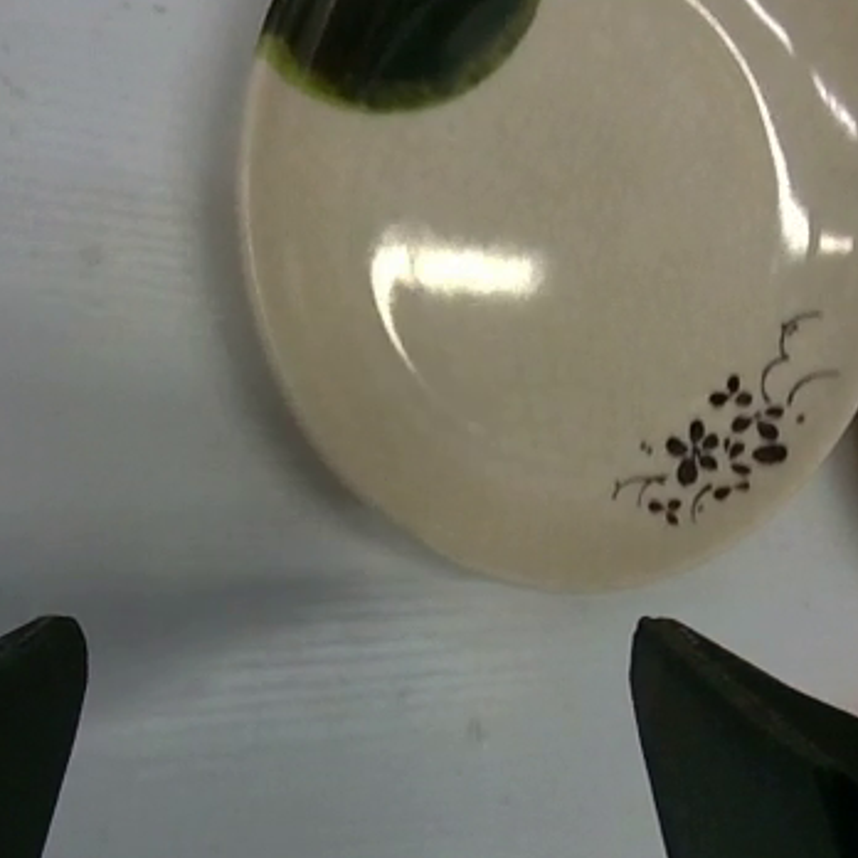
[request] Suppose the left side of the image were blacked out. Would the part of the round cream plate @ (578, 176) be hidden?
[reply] no
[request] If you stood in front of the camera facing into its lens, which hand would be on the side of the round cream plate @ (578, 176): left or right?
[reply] left
